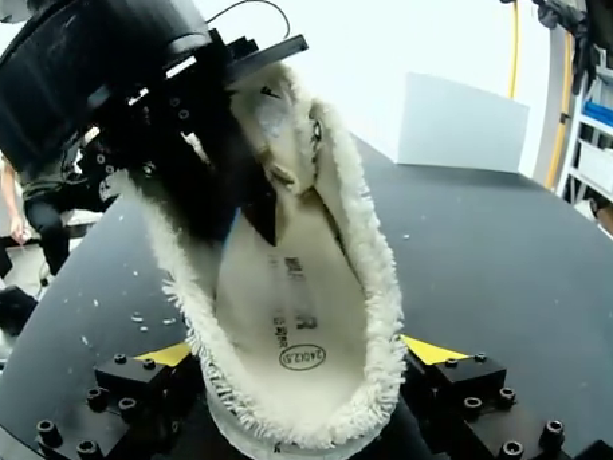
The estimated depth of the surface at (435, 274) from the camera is 7 inches.
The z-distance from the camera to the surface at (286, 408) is 3 inches.
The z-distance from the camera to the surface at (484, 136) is 16 inches.
